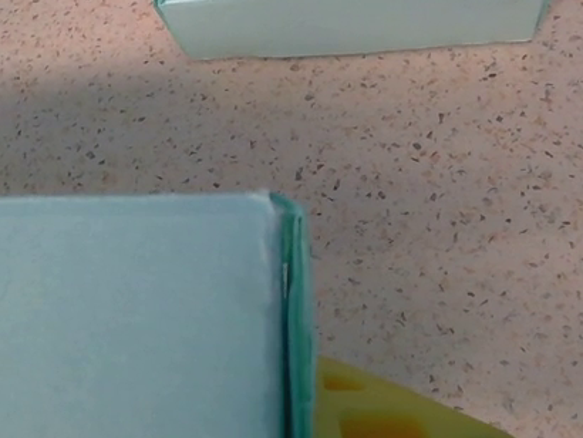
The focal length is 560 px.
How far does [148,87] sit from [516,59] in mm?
162

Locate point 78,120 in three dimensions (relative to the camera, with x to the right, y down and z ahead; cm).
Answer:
(-10.1, -4.7, 25.8)

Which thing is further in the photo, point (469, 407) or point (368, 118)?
point (368, 118)

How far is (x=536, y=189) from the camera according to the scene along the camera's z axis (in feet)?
0.668

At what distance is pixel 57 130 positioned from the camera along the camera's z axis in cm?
25.9

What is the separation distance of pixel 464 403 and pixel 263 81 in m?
0.150

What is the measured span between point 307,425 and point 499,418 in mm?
144

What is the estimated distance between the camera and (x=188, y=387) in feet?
0.179

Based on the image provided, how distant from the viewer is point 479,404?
184 mm

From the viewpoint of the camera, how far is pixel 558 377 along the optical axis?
18.2 centimetres

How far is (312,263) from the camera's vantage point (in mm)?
211

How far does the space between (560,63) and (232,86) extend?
0.136 metres

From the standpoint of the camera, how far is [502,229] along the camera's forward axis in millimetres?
201

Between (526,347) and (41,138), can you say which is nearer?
(526,347)

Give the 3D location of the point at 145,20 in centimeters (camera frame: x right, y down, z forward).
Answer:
(-7.4, -10.0, 27.2)

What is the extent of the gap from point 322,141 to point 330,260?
5.1cm

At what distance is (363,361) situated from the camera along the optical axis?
195 millimetres

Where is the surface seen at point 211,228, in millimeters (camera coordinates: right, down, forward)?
(-9, 1, 61)

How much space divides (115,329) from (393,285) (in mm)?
156

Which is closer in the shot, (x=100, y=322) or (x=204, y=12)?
(x=100, y=322)

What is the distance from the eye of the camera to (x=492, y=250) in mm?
200

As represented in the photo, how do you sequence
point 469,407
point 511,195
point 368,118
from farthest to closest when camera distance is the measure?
point 368,118, point 511,195, point 469,407

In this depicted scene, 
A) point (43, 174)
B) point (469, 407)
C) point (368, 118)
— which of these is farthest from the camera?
point (43, 174)
